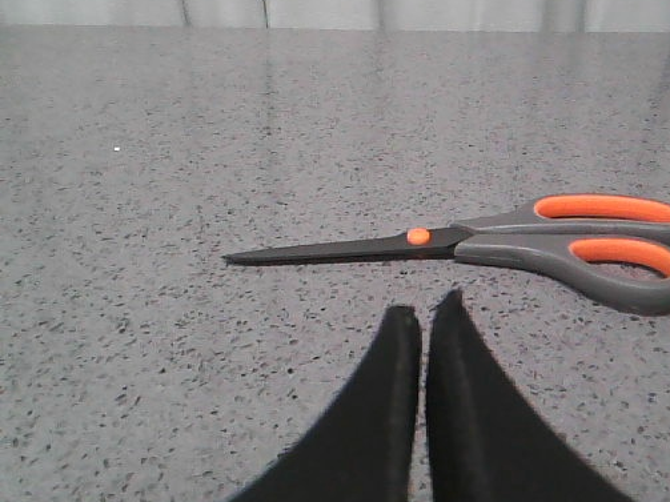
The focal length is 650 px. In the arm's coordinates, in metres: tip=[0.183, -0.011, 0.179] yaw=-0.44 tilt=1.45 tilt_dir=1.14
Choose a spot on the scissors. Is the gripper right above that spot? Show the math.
Scissors: at (533, 247)
Going straight down, the gripper lands: below the image
Error right in the image ≈ 0.047 m
Error up in the image ≈ 0.138 m
Image right, in the arm's axes = (cos(yaw), sin(yaw)) = (cos(-0.44), sin(-0.44)) = (0.905, -0.426)
Image up, in the arm's axes = (-sin(yaw), cos(yaw)) = (0.426, 0.905)
Move = error right × image right + error up × image up = 0.047 × (0.905, -0.426) + 0.138 × (0.426, 0.905) = (0.101, 0.105) m
Goal = tip + move = (0.183, -0.011) + (0.101, 0.105) = (0.284, 0.094) m
Length of the move = √(0.101² + 0.105²) = 0.146 m
Lined up (within 0.02 m)? 0.146 ≥ 0.02, so no
